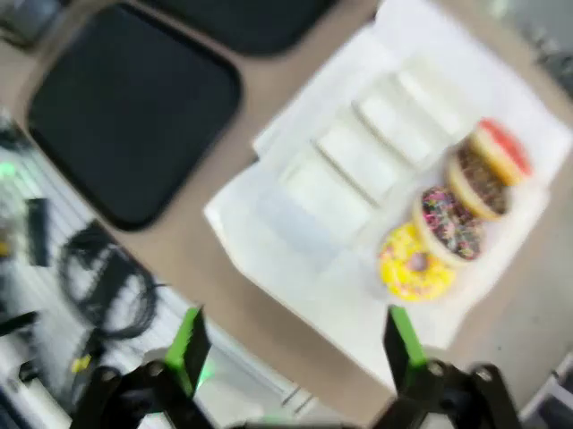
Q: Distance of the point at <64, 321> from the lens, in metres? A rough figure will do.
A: 0.58
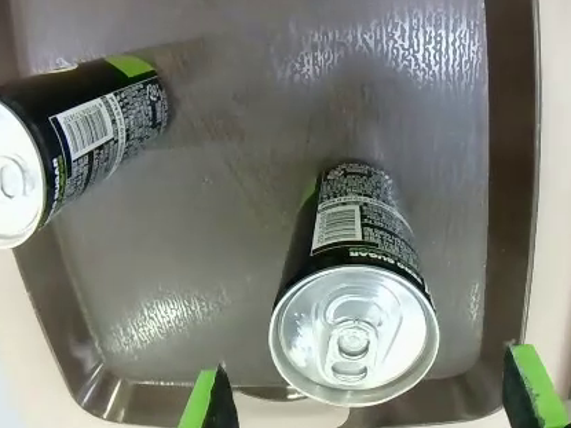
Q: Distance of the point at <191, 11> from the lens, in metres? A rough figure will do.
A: 0.23
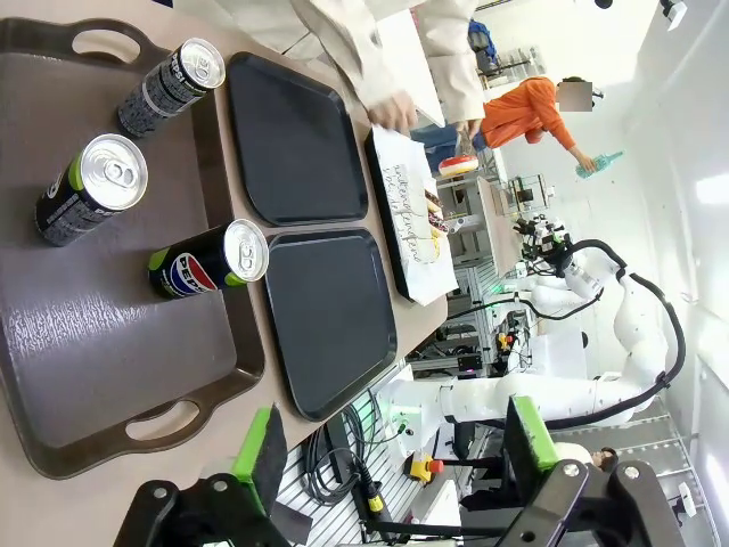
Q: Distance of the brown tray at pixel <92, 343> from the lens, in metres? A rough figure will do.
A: 0.30
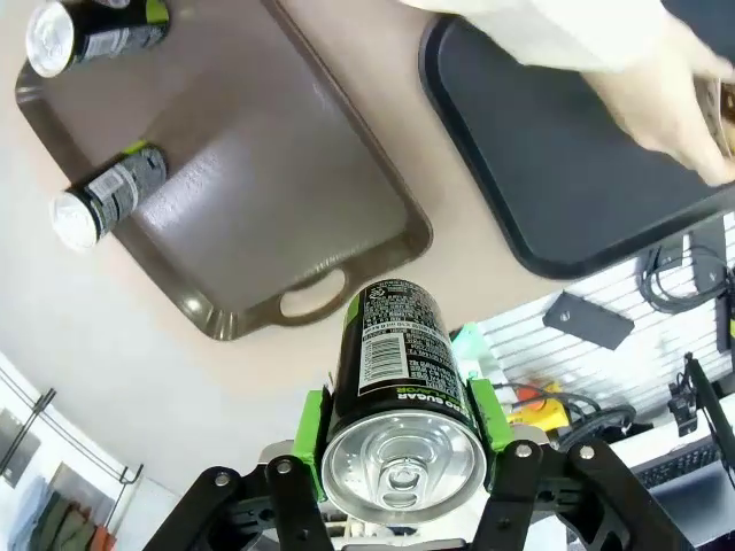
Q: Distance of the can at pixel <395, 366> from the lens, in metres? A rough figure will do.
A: 0.13
